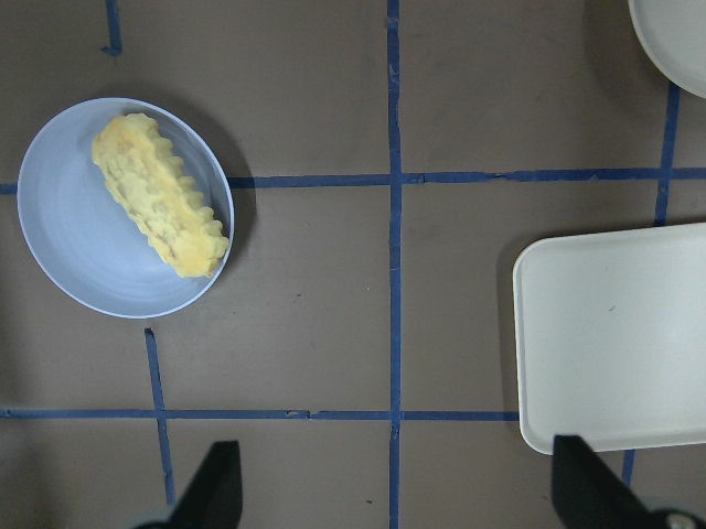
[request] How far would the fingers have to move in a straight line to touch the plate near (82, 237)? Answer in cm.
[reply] 43.5
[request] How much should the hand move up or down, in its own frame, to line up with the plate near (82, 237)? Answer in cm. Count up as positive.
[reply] 4.7
